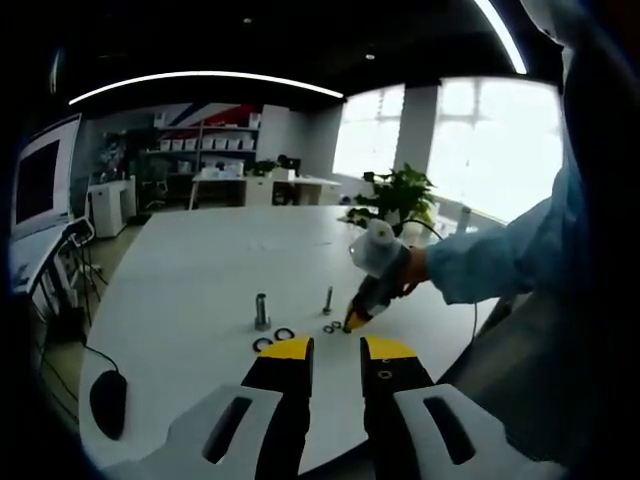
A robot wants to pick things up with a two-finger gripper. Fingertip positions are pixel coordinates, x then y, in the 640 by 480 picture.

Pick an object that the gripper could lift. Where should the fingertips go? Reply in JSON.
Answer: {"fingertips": [[247, 318], [276, 304]]}

